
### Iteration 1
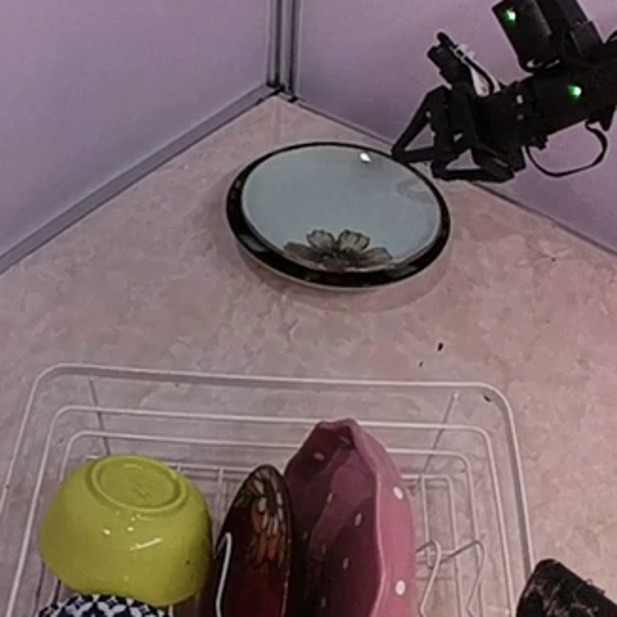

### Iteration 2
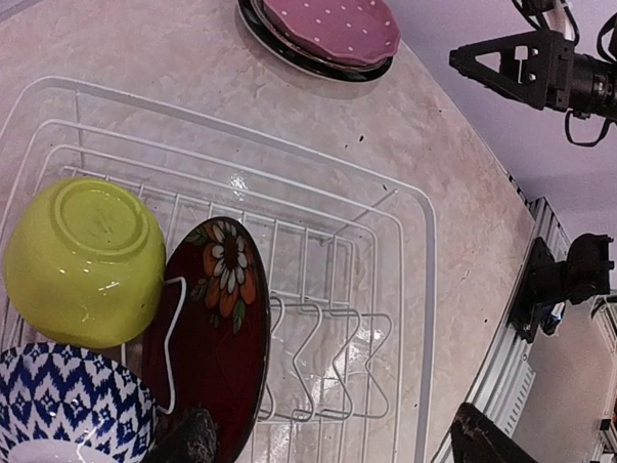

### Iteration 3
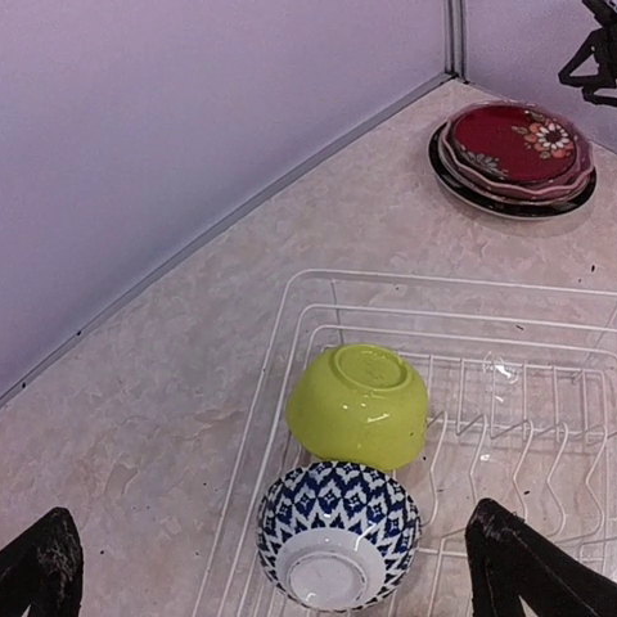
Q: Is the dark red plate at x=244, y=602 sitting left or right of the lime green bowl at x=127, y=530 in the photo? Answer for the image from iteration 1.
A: right
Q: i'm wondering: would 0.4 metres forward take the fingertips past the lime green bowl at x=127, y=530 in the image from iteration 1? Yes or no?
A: Yes.
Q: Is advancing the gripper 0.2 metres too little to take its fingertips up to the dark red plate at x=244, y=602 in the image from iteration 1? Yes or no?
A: No.
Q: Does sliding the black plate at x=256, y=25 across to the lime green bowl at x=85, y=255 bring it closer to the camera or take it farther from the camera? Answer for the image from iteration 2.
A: closer
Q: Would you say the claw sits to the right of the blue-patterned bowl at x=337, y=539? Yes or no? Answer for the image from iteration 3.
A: No.
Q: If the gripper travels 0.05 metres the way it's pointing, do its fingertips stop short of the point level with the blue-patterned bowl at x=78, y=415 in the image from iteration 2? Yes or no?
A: No.
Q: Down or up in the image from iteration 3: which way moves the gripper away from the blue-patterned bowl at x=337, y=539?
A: up
